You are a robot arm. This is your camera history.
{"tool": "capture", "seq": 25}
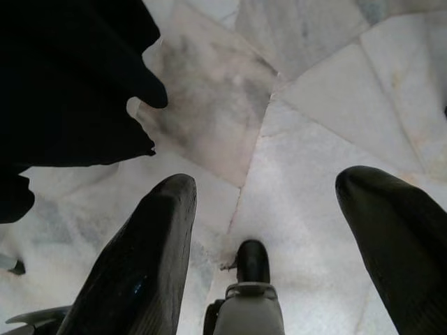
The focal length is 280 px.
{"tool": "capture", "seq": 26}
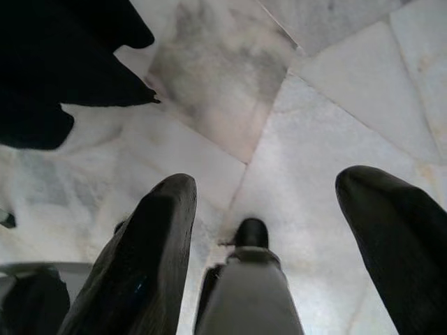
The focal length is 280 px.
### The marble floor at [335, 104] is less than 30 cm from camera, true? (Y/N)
N.

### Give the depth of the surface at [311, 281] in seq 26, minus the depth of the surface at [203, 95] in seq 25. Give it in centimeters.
-9.1

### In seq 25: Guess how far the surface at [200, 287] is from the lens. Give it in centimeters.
62.9

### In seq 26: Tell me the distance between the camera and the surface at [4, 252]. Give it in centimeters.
67.3

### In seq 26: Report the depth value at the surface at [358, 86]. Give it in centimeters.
60.5

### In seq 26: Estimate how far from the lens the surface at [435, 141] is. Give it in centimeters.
58.3

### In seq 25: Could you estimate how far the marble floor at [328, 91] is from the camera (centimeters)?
64.5

